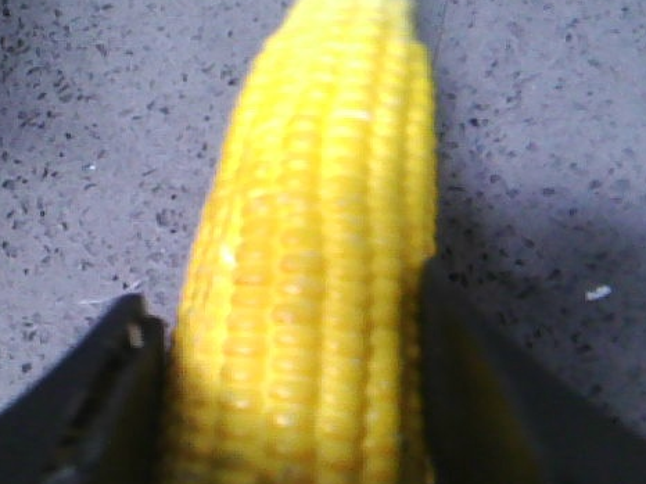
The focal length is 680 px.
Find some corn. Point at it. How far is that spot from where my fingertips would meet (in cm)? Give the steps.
Where the fingertips would meet: pixel (290, 342), depth ≈ 11.7 cm
Corn: pixel (294, 405), depth ≈ 10.2 cm
Forward = object depth − fingertip depth = 10.2 − 11.7 = -1.5 cm
Right of the fingertips ≈ 0.0 cm
Down from the fingertips ≈ 0.5 cm
Straight-line distance = √(forward² + right² + down²) = √((-1.5)² + 0.0² + 0.5²) = 1.6 cm
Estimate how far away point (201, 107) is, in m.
0.17
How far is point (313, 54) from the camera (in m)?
0.14
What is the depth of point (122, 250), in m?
0.16
